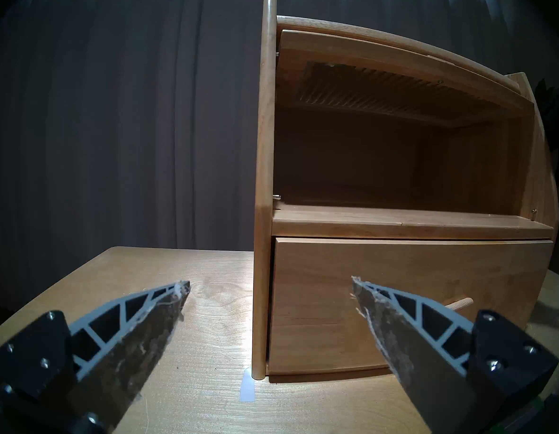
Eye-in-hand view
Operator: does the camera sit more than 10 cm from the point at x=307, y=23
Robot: yes
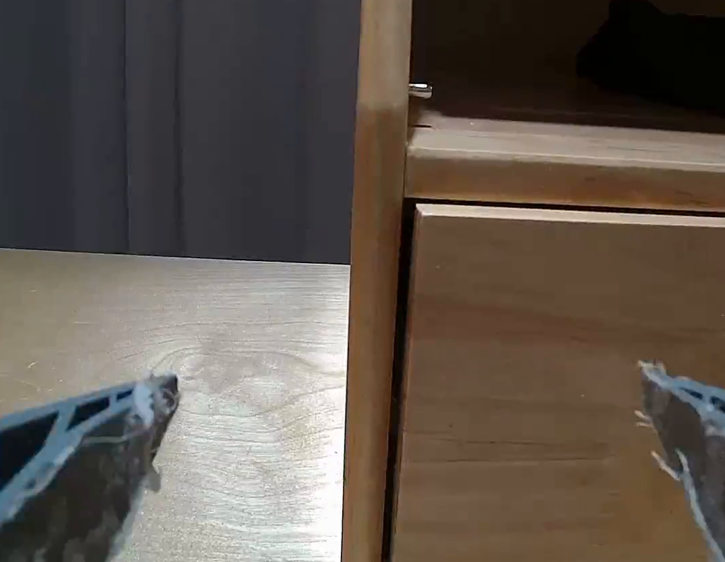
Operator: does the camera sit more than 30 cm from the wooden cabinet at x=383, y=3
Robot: no
